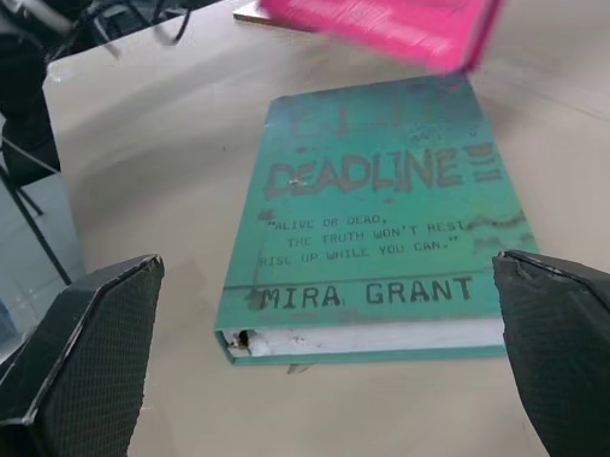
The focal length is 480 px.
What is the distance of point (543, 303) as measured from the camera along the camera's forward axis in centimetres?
8.2

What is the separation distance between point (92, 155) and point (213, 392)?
308 millimetres

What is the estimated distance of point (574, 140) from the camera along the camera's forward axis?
32.1 cm

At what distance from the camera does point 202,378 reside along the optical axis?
0.245 m

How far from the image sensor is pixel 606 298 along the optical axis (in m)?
0.073

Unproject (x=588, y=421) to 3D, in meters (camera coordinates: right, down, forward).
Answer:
(0.041, 0.028, 0.070)

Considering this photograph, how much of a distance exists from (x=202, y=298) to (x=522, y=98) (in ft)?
0.931

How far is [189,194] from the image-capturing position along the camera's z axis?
37.1 centimetres

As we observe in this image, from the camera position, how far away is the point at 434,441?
19.8cm

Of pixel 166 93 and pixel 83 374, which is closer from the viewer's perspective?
pixel 83 374

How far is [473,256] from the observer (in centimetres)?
24.3

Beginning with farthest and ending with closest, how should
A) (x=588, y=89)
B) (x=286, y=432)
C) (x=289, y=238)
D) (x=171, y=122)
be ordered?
(x=171, y=122) → (x=588, y=89) → (x=289, y=238) → (x=286, y=432)

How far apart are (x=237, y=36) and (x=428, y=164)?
0.408 m

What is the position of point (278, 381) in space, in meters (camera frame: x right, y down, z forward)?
(-0.013, 0.075, 0.234)

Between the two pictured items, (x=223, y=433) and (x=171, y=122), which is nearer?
(x=223, y=433)

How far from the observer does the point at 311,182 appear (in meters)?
0.313

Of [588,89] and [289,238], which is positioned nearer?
[289,238]

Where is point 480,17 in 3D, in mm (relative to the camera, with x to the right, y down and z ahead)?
(103, -124, 279)

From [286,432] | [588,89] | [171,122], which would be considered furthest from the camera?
[171,122]

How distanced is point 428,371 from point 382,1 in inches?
9.13

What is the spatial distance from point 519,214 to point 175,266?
0.691 feet

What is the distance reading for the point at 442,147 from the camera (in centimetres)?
31.1

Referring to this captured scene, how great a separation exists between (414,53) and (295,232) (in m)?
0.140
